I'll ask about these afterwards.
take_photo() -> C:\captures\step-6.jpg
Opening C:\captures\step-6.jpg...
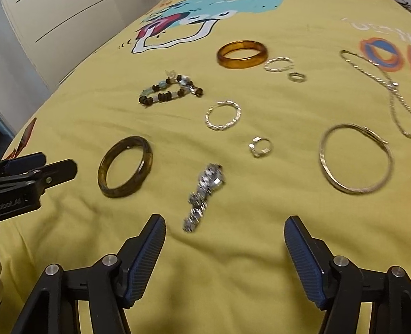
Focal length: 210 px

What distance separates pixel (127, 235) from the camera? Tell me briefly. Depth: 17.4 cm.
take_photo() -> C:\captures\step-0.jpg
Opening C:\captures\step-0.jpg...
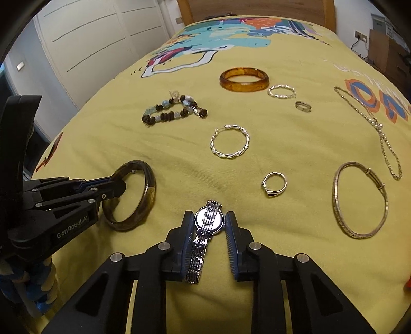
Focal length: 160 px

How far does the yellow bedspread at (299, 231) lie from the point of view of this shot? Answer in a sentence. It's roughly 9.1 cm from the lens.
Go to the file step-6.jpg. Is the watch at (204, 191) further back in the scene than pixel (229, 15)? no
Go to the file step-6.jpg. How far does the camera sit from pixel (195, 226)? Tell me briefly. 15.8 cm from the camera.
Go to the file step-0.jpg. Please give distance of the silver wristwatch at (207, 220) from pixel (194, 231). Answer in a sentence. It comes to 1.2 cm.
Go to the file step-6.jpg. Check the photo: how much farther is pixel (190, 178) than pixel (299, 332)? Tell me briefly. About 9.4 cm.
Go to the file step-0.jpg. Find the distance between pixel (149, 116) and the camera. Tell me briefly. 20.7 cm or so.
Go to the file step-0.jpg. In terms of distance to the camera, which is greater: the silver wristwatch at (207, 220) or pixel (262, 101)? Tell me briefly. Pixel (262, 101), I'd say.
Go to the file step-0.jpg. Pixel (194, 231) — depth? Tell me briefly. 10.5 cm, roughly.
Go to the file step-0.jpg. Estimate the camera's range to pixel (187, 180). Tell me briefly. Depth: 13.6 cm.
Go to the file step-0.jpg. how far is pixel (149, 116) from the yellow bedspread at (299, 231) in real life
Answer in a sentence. The distance is about 22.5 cm.
